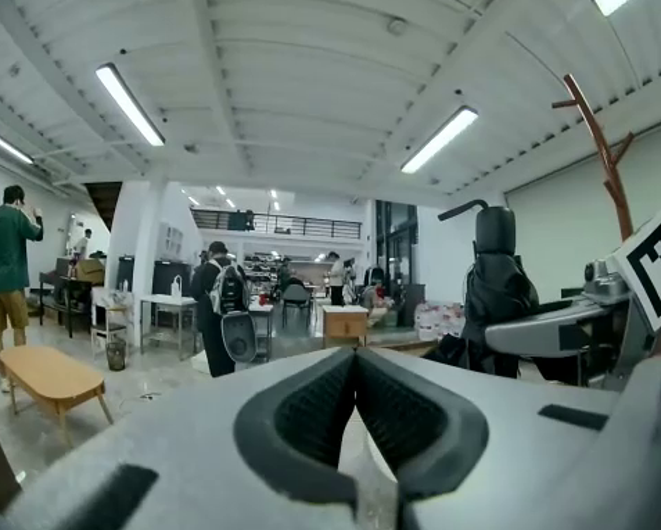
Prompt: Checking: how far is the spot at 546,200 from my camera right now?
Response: 77.6 in

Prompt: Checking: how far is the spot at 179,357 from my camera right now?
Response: 99.2 in

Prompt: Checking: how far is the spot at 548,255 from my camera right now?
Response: 80.1 in

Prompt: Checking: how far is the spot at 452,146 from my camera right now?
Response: 88.9 in

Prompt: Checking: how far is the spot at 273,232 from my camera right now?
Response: 209.6 in

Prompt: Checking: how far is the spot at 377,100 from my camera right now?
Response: 67.0 in

